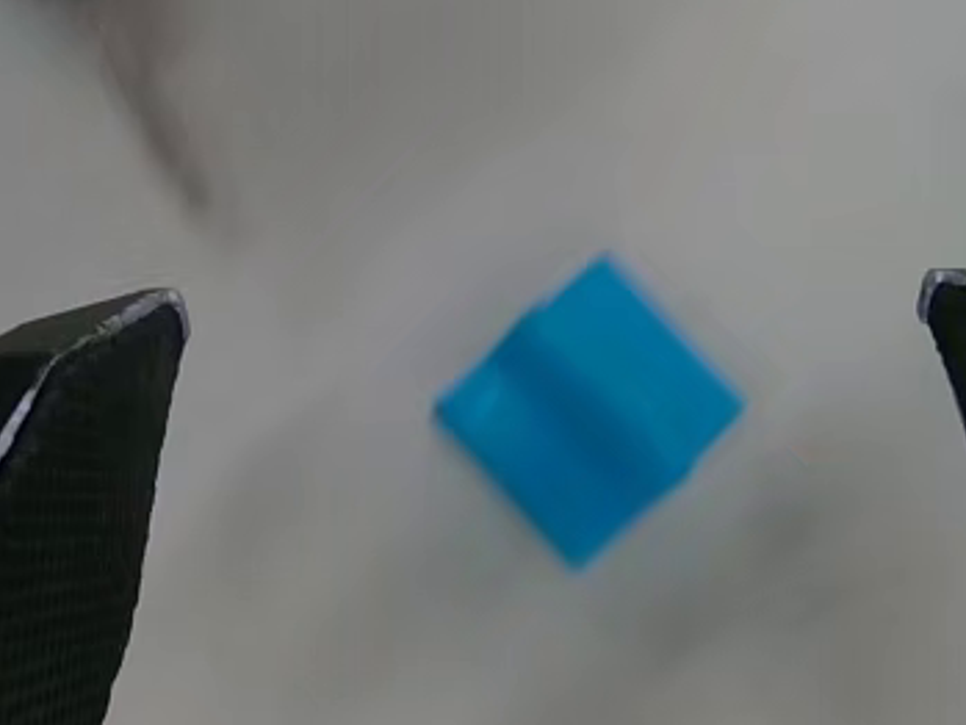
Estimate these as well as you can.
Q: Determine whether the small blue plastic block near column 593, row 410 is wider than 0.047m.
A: no
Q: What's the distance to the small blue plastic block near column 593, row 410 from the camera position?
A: 14.8cm
